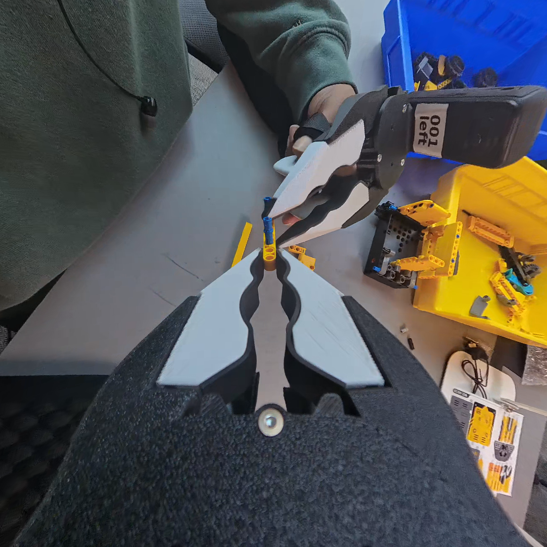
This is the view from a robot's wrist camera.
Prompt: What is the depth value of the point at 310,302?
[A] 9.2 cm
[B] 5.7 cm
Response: A

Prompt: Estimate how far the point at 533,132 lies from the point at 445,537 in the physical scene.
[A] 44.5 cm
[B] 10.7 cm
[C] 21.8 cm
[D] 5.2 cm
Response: C

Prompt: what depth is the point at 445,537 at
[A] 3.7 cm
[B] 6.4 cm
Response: A

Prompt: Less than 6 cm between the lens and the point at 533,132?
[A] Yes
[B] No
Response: B

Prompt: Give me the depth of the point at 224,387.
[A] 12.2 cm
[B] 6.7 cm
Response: B

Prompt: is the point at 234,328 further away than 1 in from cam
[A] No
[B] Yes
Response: B

